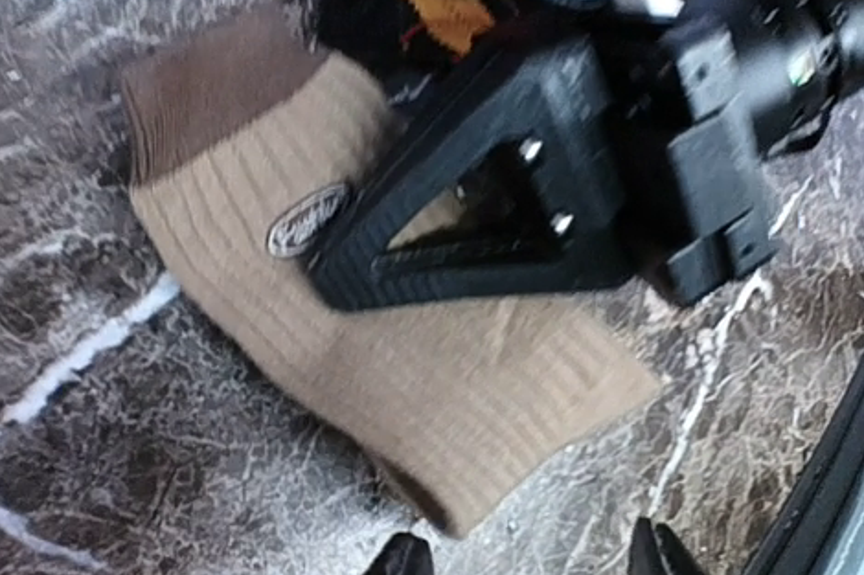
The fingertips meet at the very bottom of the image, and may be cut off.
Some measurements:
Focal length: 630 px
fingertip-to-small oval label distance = 9.5cm
